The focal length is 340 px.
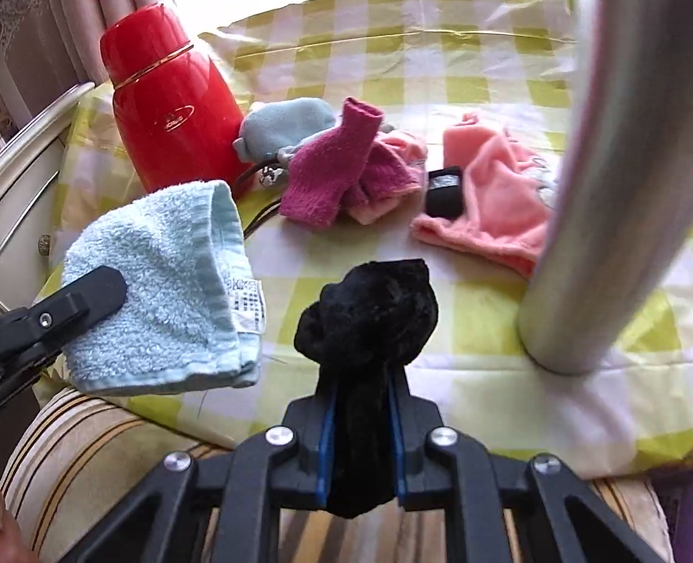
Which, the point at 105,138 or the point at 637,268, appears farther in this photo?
the point at 105,138

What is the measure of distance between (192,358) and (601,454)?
0.202 meters

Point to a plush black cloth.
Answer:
(370, 308)

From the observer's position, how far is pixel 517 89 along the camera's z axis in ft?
1.159

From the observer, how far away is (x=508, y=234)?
0.662ft

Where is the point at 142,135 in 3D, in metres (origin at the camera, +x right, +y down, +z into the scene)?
(-0.195, -0.137, 0.260)

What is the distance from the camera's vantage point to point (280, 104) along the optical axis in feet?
1.023

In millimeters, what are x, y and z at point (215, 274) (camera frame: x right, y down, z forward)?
(-51, -3, 125)

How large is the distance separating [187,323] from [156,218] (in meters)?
0.047

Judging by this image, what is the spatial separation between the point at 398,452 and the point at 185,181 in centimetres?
31.5

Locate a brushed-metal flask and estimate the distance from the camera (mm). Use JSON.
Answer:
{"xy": [631, 158], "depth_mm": 68}

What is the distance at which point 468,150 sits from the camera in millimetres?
245

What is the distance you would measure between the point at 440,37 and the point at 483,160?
0.316 metres

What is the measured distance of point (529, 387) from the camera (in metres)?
0.163

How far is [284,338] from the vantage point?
0.220 meters

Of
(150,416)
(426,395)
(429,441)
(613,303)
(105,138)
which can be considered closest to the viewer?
(429,441)

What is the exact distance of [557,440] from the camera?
0.458ft

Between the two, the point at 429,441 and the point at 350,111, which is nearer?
the point at 429,441

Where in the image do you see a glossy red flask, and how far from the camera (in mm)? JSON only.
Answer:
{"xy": [170, 97], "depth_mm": 247}

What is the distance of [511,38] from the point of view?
1.192ft
